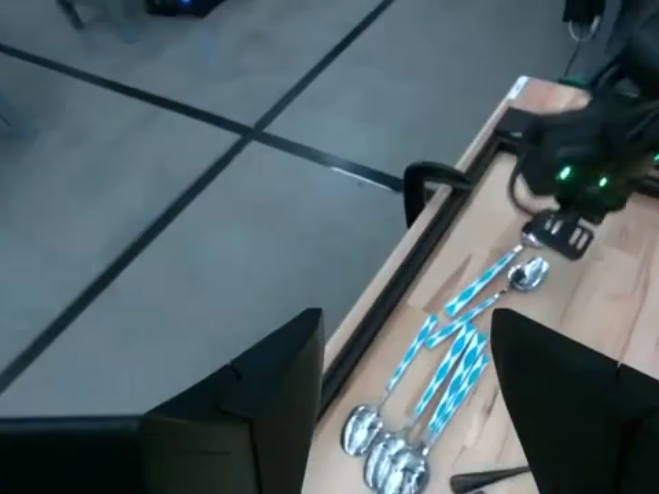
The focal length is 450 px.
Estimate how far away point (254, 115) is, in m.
2.216
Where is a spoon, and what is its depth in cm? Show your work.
Pixel: (364, 424)
Opposite edges: (346, 452), (434, 315)
Size in pixels = sqrt((434 - 346)^2 + (452 - 315)^2) = 163 px
True size: about 17.8 cm
Distance = focal length * true size / size in pixels = 450 * 17.8 / 163 = 49.1 cm
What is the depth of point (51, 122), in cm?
242.6
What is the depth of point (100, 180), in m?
2.077
